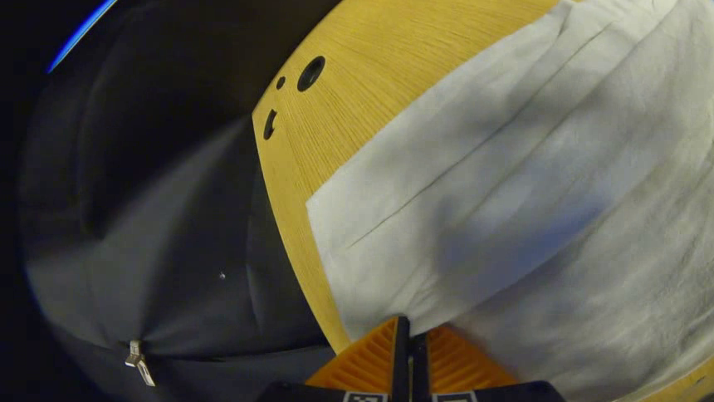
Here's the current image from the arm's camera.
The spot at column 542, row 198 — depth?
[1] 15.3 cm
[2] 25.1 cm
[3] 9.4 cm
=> [3] 9.4 cm
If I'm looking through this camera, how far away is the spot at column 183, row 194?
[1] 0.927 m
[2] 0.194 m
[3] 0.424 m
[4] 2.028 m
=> [3] 0.424 m
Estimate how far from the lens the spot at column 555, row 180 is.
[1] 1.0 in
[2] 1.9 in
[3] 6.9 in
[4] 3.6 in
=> [4] 3.6 in
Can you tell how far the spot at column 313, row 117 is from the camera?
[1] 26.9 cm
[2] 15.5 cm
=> [1] 26.9 cm
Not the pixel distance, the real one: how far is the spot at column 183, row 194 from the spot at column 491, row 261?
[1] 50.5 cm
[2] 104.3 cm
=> [1] 50.5 cm
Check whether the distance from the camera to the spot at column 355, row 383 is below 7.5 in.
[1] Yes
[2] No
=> [1] Yes
